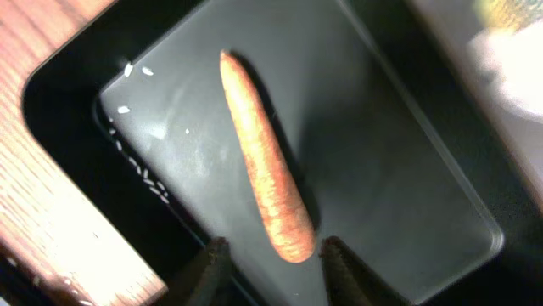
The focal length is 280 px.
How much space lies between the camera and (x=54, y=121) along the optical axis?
5.84 inches

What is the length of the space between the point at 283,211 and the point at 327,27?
114mm

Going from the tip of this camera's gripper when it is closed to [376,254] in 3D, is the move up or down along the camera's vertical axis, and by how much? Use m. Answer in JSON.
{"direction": "down", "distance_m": 0.036}

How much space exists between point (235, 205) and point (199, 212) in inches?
0.98

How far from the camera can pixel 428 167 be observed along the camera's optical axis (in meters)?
0.181

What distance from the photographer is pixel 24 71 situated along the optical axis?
174 mm

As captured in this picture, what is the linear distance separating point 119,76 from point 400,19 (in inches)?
6.98

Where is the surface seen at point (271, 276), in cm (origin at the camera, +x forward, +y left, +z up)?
(19.2, 0.2, -8.6)

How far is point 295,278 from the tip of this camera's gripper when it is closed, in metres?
0.112

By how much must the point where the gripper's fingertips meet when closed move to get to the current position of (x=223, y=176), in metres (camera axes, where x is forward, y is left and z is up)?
(0.087, 0.032, 0.019)

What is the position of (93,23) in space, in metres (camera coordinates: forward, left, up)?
(0.130, 0.086, 0.062)

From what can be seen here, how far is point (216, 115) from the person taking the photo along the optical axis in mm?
176

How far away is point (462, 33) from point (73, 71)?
22.7cm

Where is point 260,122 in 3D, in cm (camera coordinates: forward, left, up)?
(16.0, 0.8, 1.8)

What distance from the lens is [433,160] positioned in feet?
0.590

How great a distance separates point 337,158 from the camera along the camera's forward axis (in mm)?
180

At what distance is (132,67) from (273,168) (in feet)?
0.358

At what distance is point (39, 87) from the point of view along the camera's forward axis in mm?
140

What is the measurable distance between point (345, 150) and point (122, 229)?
0.454 ft

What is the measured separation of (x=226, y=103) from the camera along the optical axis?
17.5 cm

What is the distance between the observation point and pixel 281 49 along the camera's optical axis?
0.558 feet

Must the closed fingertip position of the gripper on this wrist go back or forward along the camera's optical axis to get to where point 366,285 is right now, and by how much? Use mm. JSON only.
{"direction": "back", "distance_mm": 32}
